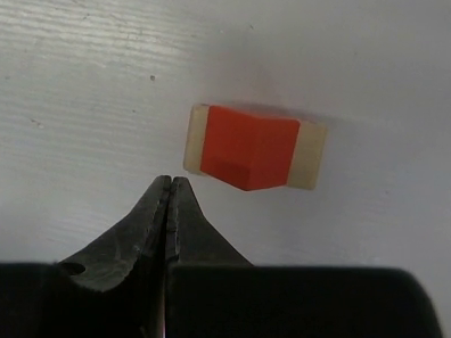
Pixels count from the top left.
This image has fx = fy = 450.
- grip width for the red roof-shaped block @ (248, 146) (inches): 1.5
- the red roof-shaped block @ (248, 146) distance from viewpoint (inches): 7.1
